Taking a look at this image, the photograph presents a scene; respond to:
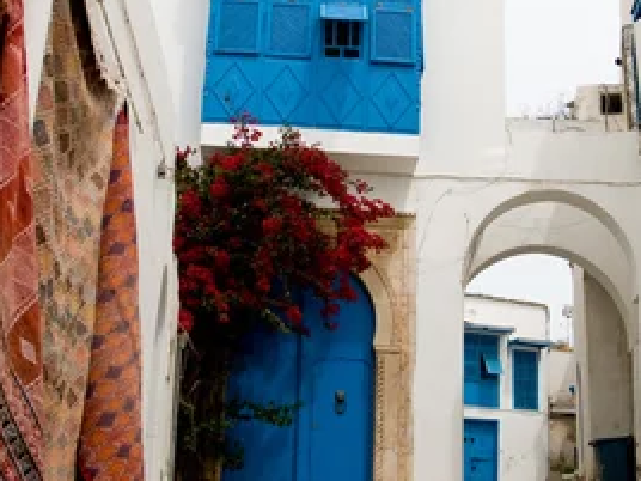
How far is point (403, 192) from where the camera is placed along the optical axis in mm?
10834

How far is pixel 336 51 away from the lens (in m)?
10.9

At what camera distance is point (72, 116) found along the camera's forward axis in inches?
152

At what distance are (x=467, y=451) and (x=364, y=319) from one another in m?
12.4

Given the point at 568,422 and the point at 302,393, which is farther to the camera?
the point at 568,422

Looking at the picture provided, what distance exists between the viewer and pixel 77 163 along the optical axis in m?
3.88

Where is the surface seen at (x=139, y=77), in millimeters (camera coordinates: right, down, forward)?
(-930, -845, 5999)

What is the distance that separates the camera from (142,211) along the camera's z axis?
6393 mm

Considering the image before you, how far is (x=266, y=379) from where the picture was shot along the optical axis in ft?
35.0

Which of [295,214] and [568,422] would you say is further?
[568,422]

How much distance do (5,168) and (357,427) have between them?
804 cm

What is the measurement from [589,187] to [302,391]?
3.31 metres

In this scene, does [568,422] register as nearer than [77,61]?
No

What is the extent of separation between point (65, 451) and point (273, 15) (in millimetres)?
7858

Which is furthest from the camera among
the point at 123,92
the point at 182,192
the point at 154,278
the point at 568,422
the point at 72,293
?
the point at 568,422

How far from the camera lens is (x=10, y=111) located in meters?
2.82

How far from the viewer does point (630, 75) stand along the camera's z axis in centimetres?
1146

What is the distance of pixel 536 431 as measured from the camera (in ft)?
77.0

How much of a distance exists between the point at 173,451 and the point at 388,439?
2031 millimetres

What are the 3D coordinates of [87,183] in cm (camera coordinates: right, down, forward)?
(-79, -20, 395)

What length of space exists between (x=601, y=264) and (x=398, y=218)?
2557 mm

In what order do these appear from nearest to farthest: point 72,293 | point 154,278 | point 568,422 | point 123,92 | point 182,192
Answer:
point 72,293
point 123,92
point 154,278
point 182,192
point 568,422

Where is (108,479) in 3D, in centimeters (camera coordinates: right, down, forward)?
(-69, 78, 381)
